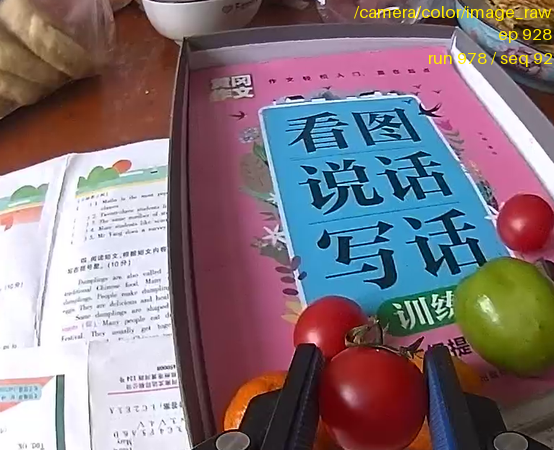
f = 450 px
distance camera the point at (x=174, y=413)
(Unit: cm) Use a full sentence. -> The point at (x=174, y=413) is at a depth of 17.9 centimetres.
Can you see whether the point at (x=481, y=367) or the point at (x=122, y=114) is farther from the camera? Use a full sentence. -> Between the point at (x=481, y=367) and the point at (x=122, y=114), the more distant from the lens is the point at (x=122, y=114).
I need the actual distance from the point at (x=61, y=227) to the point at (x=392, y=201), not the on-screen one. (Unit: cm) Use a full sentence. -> Between the point at (x=61, y=227) and the point at (x=392, y=201), the distance is 19.6 centimetres.
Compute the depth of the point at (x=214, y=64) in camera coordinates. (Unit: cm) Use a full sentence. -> From the lens, the point at (x=214, y=64) is about 33.0 centimetres away.
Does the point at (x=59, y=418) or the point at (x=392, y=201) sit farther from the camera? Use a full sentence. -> Measured from the camera, the farther of the point at (x=59, y=418) and the point at (x=392, y=201) is the point at (x=392, y=201).
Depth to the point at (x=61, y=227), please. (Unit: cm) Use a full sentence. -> Along the camera's viewing axis, the point at (x=61, y=227) is 25.0 centimetres out.
